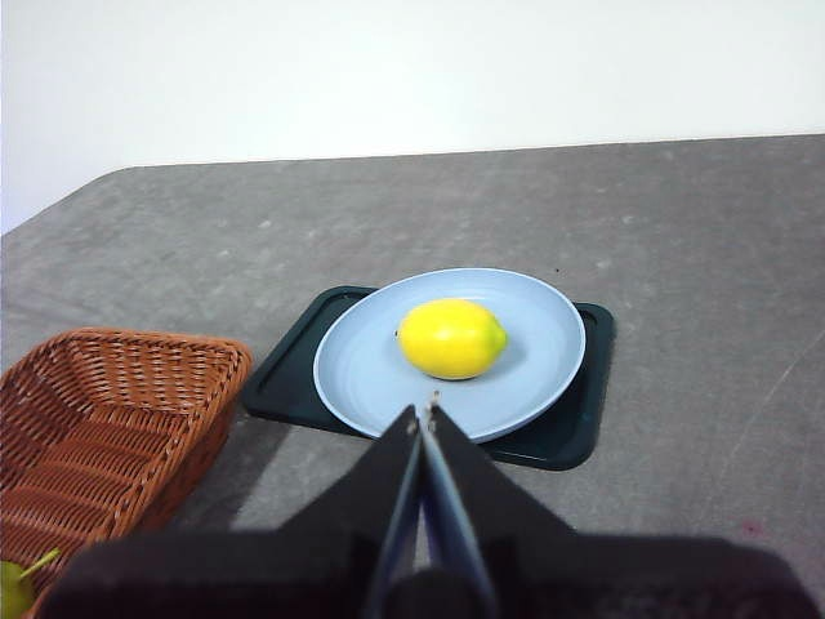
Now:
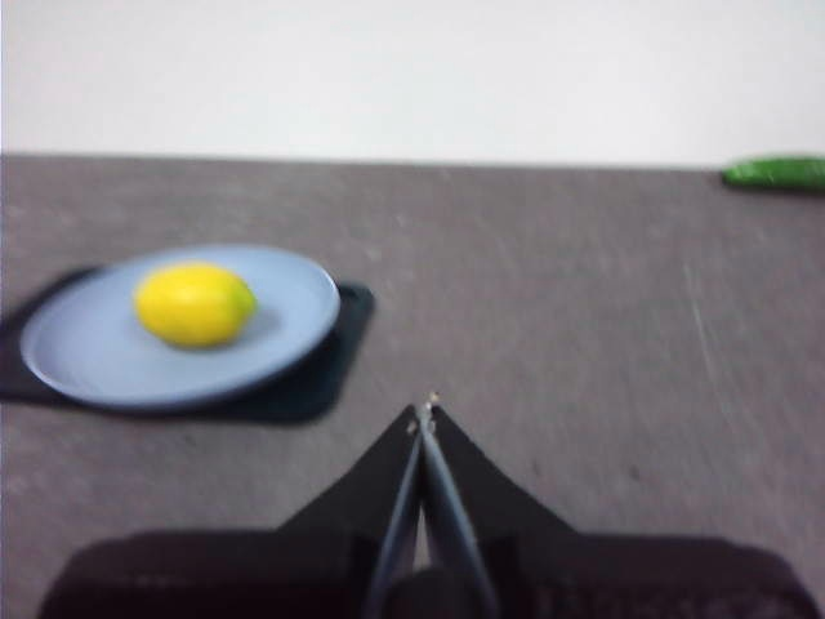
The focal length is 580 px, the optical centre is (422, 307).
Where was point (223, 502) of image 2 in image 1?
hidden
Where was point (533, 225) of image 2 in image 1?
[787, 219]
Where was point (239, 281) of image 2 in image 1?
[490, 317]
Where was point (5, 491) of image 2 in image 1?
hidden
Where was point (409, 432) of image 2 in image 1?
on the gripper
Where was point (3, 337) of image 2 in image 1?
[283, 358]
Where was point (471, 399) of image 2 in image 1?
[743, 449]
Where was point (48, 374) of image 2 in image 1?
[335, 405]
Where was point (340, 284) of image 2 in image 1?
[577, 306]
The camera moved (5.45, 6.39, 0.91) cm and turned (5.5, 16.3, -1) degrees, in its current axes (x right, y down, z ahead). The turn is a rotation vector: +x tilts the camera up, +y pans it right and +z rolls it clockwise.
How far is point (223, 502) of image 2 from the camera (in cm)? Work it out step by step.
In image 1: hidden, so can't triangulate
Depth by eye ≈ 30.2 cm
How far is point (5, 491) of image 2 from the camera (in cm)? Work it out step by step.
In image 1: hidden, so can't triangulate
Depth by eye ≈ 30.7 cm
